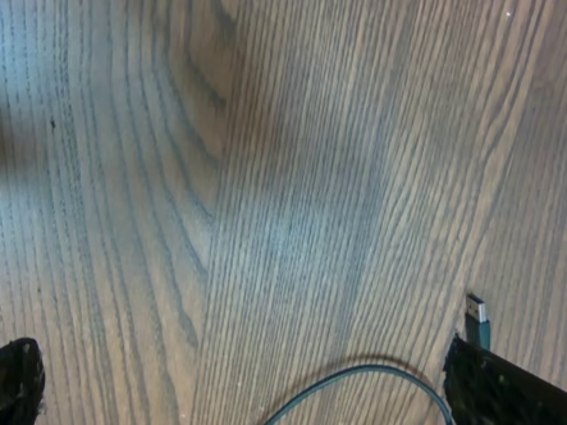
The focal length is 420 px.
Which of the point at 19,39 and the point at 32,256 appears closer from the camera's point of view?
the point at 19,39

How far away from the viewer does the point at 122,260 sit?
0.226m

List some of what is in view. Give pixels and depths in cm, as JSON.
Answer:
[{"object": "silvery plug", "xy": [476, 320], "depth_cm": 26.9}]

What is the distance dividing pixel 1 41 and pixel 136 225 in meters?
0.111

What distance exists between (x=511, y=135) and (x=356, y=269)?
115 millimetres

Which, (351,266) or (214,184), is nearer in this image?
(214,184)

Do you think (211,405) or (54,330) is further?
(211,405)

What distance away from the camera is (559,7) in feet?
0.754

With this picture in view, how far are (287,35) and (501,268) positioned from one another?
18.8cm

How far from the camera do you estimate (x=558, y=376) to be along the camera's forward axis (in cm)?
29.4

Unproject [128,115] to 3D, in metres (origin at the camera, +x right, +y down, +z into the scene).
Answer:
(-0.080, -0.050, 0.207)

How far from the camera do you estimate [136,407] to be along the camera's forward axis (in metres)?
0.251

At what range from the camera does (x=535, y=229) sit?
262 millimetres

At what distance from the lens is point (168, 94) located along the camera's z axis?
20.8 centimetres

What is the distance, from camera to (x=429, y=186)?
0.243 m

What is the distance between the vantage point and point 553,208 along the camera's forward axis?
10.23 inches

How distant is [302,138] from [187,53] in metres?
0.073

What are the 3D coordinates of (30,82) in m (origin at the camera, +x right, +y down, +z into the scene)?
(-0.126, -0.065, 0.196)
